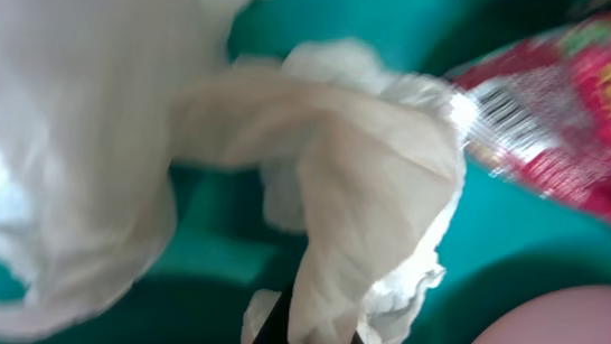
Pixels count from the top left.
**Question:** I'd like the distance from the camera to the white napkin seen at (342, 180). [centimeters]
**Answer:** That's 9.5 cm.

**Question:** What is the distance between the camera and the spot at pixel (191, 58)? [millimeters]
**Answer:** Somewhere near 97 mm.

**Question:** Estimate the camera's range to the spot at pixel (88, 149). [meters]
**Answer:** 0.096 m or so.

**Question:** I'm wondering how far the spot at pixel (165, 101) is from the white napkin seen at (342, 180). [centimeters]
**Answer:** About 5.2 cm apart.

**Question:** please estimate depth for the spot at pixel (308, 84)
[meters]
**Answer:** The camera is 0.097 m from the spot at pixel (308, 84).

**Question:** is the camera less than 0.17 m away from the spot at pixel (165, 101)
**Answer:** Yes

